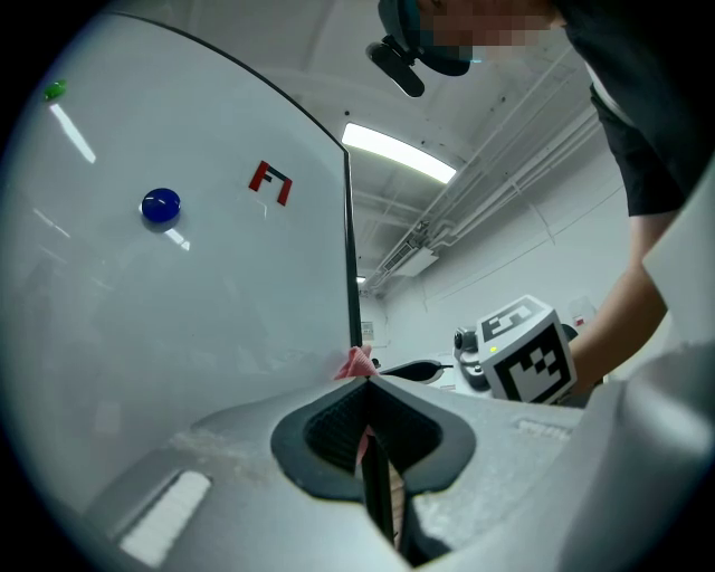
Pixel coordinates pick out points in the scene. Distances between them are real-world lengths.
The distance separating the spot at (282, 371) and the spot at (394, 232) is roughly 3.3 m.
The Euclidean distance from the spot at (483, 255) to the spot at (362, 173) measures 2.2 m.
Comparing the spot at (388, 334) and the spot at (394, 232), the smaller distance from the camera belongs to the spot at (394, 232).
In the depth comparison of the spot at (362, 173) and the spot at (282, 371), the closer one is the spot at (282, 371).
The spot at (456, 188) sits 2.1 m from the camera.
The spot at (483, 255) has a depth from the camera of 2.3 m.
